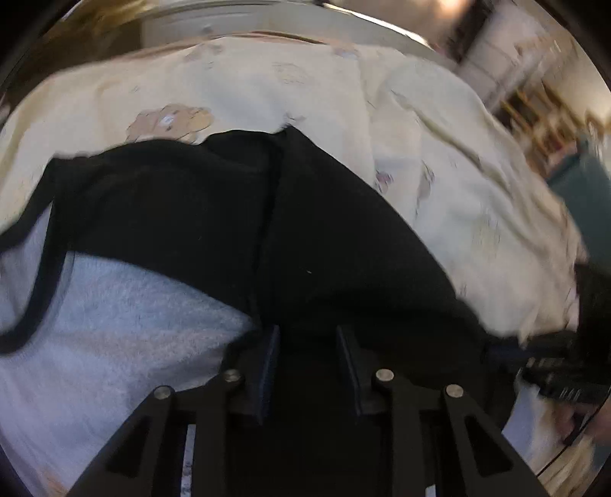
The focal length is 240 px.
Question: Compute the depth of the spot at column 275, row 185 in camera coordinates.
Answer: 11.9 cm, roughly.

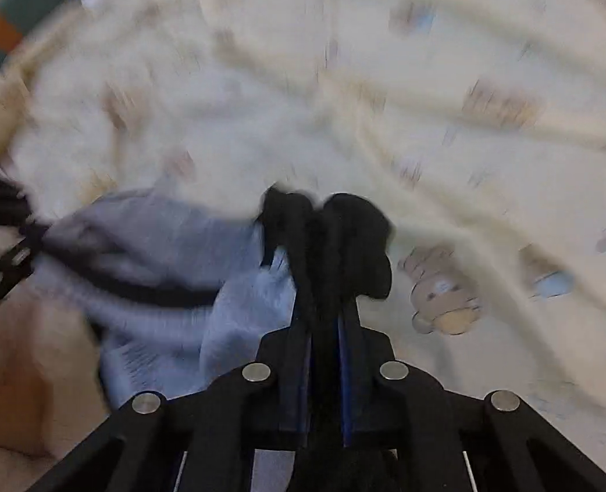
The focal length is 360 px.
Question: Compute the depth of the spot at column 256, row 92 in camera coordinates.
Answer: 35.1 cm, roughly.

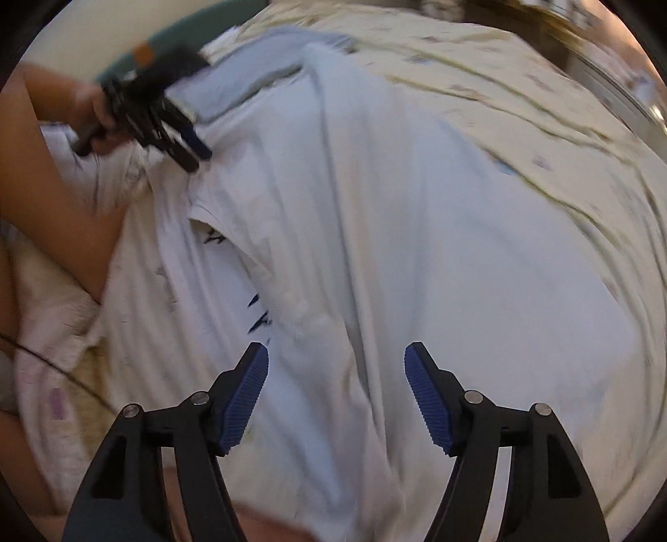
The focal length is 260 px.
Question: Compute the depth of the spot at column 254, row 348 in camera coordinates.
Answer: 10.1 cm, roughly.

